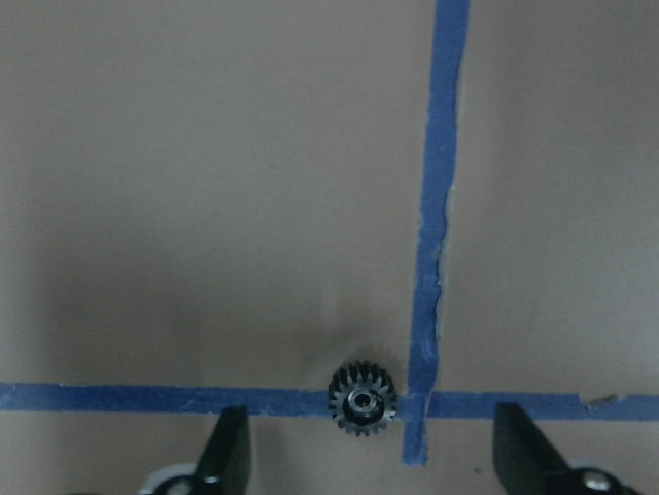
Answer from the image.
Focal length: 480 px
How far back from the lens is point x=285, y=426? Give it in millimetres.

164 millimetres

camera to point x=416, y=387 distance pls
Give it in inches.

6.4 inches

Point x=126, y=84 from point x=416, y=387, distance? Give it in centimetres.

13.4 centimetres

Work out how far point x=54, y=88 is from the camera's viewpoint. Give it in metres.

0.143 metres

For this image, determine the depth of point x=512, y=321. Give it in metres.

0.159 metres

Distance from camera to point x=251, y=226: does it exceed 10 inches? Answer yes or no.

No

